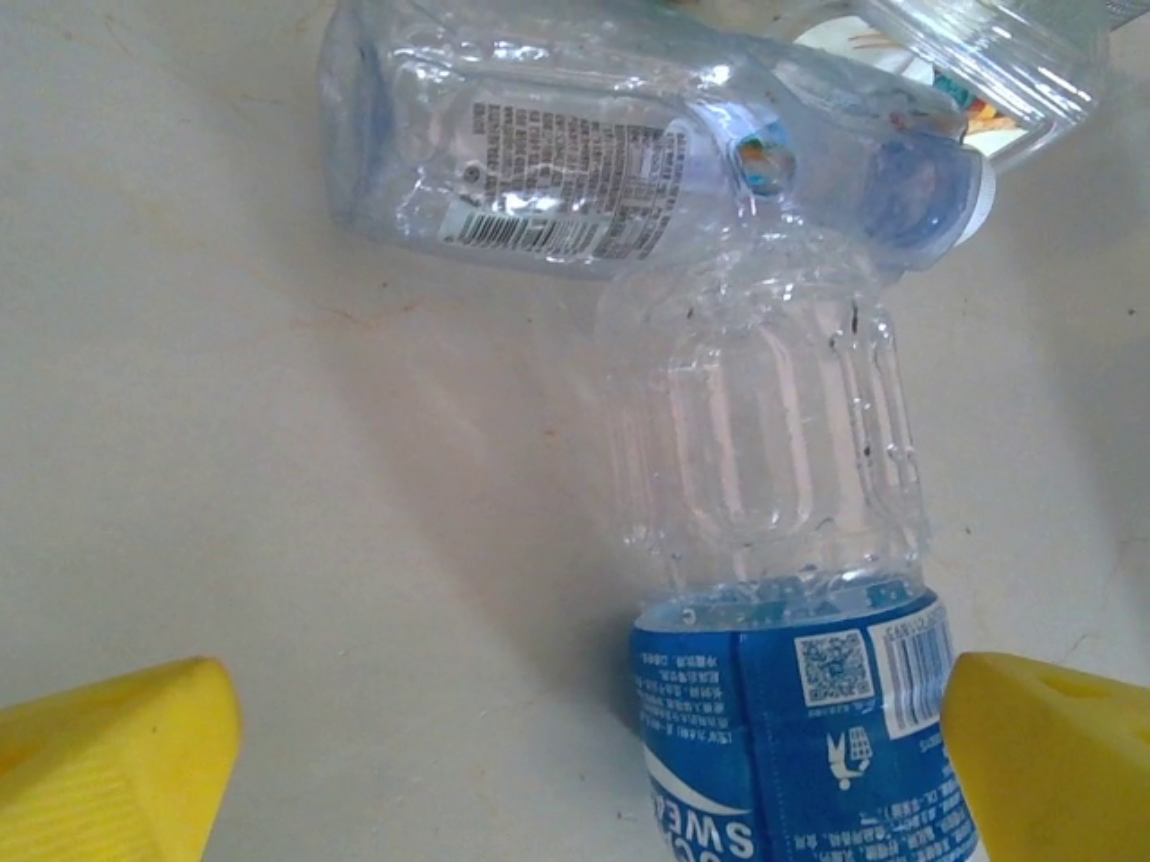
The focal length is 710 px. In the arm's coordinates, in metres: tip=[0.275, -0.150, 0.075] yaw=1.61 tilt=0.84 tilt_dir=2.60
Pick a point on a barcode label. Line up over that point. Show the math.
Barcode label: pixel (575, 162)
Going straight down, the gripper lands at: (436, 659)
Offset right in the image ≈ 0.006 m
Offset up in the image ≈ 0.087 m
Image right, in the arm's axes = (cos(yaw), sin(yaw)) = (cos(1.61), sin(1.61)) = (-0.039, 0.999)
Image up, in the arm's axes = (-sin(yaw), cos(yaw)) = (-0.999, -0.039)
Move = offset right × image right + offset up × image up = 0.006 × (-0.039, 0.999) + 0.087 × (-0.999, -0.039) = (-0.087, 0.003) m
Goal = tip + move = (0.275, -0.150) + (-0.087, 0.003) = (0.188, -0.147) m
Distance to move = √((-0.087)² + 0.003²) = 0.087 m
Lined up before moving (within 0.02 m)? 0.087 ≥ 0.02, so no
